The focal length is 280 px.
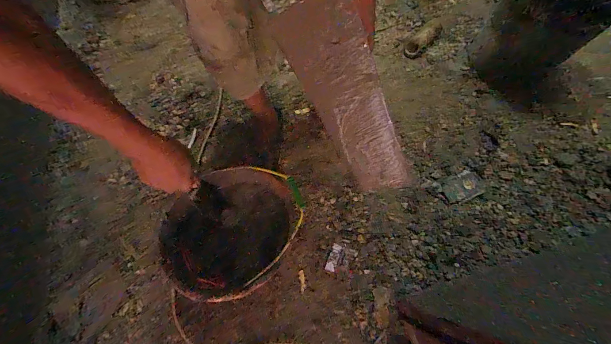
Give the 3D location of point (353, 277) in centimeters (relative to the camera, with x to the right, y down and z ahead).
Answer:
(13.0, 28.9, 75.8)

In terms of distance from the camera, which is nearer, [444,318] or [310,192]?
[444,318]

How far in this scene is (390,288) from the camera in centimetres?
73.4

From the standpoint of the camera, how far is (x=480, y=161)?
0.904 meters

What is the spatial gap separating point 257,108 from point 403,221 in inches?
24.29

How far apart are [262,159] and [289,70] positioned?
1.116 feet

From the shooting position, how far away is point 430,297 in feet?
2.377

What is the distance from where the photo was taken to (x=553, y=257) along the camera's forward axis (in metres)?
0.733

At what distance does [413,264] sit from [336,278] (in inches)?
8.59

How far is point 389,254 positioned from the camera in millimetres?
780

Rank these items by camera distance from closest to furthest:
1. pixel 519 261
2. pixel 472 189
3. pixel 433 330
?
pixel 433 330 < pixel 519 261 < pixel 472 189

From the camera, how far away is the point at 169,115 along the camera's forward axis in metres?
0.984

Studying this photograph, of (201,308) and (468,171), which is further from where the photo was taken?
(468,171)

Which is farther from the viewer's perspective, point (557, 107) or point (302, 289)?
point (557, 107)

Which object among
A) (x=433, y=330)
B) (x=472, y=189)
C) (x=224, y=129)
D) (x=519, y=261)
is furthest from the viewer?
(x=224, y=129)

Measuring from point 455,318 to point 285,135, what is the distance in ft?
2.329

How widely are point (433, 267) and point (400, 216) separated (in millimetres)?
160

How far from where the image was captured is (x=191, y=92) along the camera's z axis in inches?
39.68

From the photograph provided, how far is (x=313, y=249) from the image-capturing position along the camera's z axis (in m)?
0.803

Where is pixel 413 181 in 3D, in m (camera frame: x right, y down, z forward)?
(0.340, 0.031, 0.871)

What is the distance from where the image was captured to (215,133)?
950mm

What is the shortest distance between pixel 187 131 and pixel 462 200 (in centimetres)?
91.3

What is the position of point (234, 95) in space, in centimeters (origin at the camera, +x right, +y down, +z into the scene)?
(-25.5, -27.3, 98.9)
